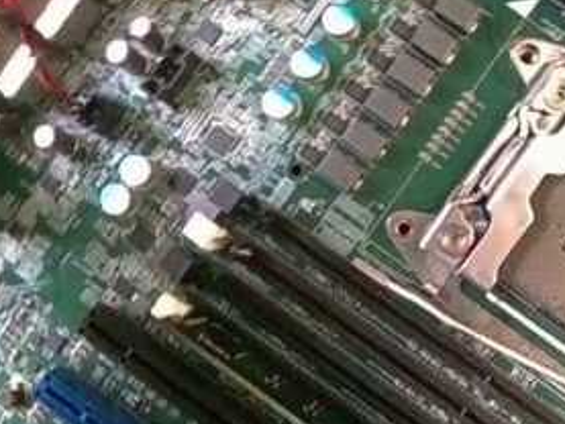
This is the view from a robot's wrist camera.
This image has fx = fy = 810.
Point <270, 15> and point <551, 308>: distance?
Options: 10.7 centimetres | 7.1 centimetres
10.7 centimetres
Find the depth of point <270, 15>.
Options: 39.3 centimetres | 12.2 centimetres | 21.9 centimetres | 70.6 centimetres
21.9 centimetres
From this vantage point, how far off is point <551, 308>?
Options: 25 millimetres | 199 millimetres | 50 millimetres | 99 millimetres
199 millimetres
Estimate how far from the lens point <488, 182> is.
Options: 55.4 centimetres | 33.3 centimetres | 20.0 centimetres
20.0 centimetres
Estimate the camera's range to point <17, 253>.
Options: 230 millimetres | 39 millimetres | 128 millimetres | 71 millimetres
230 millimetres
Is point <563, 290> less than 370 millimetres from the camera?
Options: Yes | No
Yes
